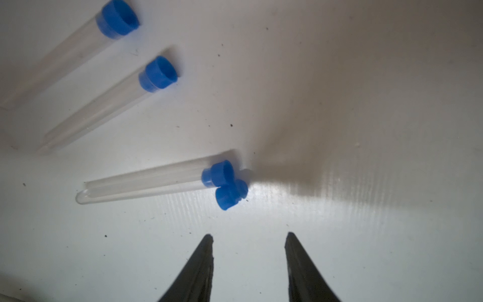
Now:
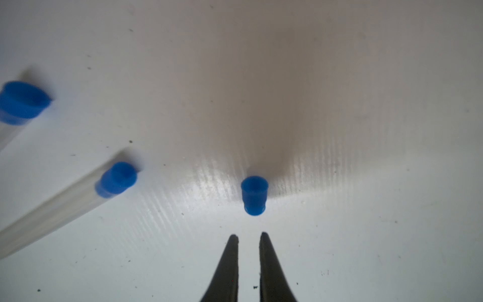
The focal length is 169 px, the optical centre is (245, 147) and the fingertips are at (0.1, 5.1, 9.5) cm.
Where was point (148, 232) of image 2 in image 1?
[216, 212]
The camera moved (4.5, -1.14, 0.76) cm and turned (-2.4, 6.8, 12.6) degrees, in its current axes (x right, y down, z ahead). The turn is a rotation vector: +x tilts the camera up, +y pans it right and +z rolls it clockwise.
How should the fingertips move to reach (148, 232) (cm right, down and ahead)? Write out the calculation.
Same point in image 1: (216, 212)
Lens distortion: small
With the camera's turn undone = (216, 212) rotated by (2.4, -6.8, -12.6) degrees = (210, 212)
Disparity in x = 210 - 148 = 62 px
Pixels from centre = 210 - 245 = -35 px
Depth = (focal length * move right - pixels from centre * move ahead) / disparity = (169 * 4.5 - (-35) * 0.76) / 62 = (760.5 - (-26.6)) / 62 = 787.1 / 62 = 12.7 cm
Right of the camera ≈ -7.3 cm
Down from the camera ≈ 6.0 cm
From the fingertips = (right, down, depth) - fingertips = (-7.3, 6.0, 12.7) - (0.1, 5.1, 9.5) = (-7.4, 0.9, 3.2) cm
Between the fingers? no
